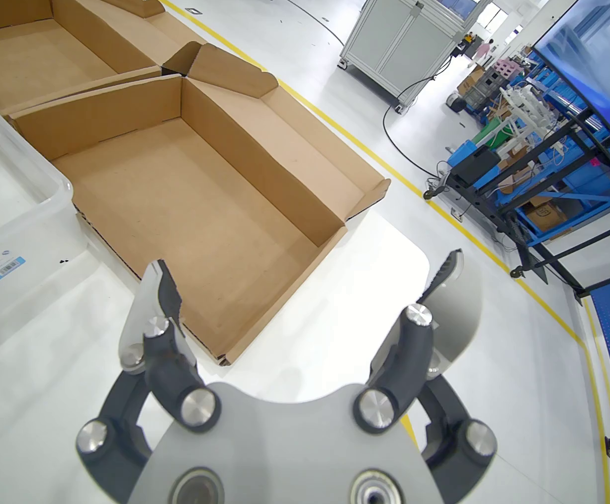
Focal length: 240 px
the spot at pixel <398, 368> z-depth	7 centimeters
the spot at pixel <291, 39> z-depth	234 centimeters
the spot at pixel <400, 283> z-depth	41 centimeters
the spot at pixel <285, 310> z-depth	31 centimeters
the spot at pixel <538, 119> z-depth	152 centimeters
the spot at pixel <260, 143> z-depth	33 centimeters
